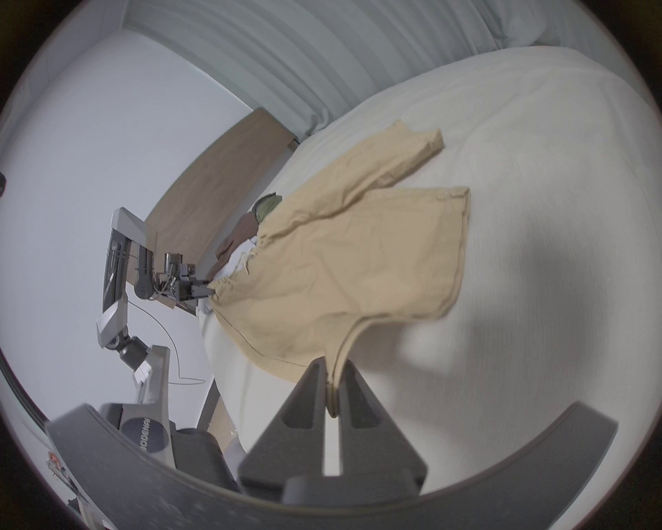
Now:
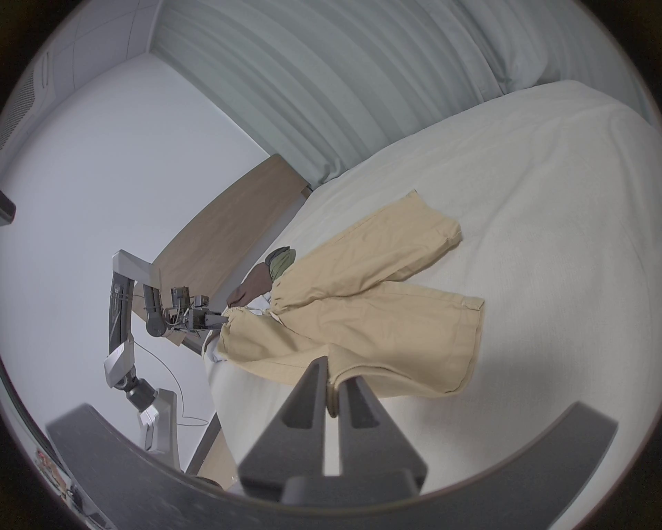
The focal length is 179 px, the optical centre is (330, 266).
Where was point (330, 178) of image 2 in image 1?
[317, 130]
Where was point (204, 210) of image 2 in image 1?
[188, 169]
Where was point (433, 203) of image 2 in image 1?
[417, 127]
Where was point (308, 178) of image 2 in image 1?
[295, 130]
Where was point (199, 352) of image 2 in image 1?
[193, 312]
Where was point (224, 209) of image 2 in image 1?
[208, 167]
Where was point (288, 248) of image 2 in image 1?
[274, 195]
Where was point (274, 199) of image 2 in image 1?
[260, 153]
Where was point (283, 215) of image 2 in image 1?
[270, 169]
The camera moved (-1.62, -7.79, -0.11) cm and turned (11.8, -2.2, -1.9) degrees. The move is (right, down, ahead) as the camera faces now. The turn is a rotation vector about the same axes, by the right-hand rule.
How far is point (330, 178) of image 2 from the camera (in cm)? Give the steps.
Match in image 1: (317, 130)
Lens distortion: too large to triangulate
Depth: about 134.9 cm
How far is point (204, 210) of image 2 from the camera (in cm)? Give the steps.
Match in image 1: (188, 169)
Lens distortion: too large to triangulate
Depth: about 96.1 cm
